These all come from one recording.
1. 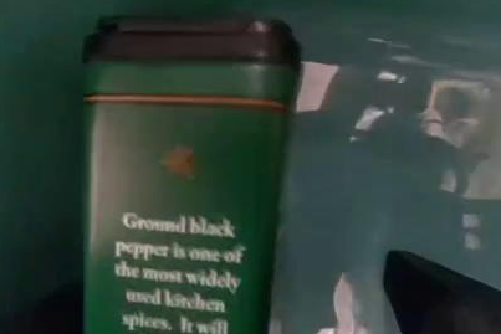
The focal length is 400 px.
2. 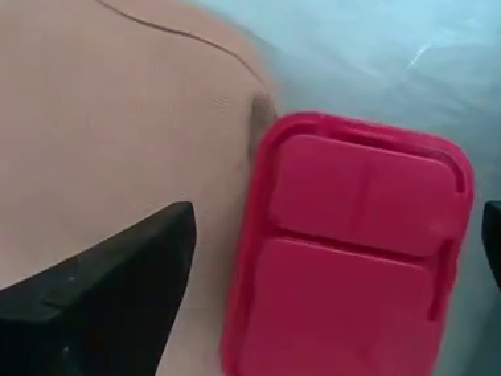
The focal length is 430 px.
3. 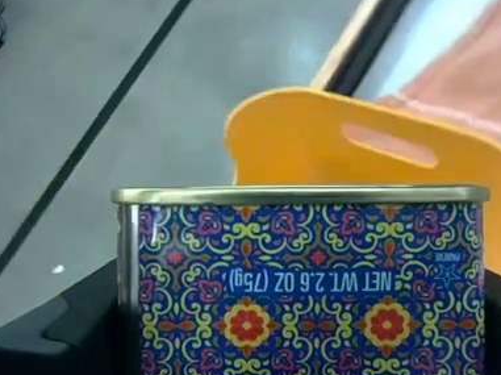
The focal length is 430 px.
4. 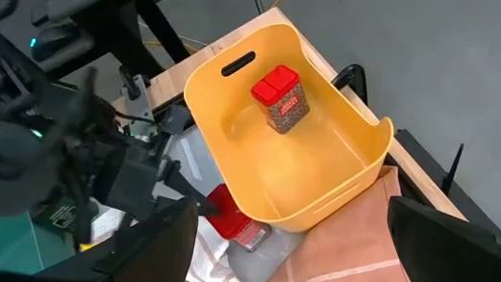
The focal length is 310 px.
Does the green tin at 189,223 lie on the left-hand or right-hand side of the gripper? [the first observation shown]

Left.

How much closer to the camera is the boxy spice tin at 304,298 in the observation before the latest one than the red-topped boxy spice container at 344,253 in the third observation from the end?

31 millimetres.

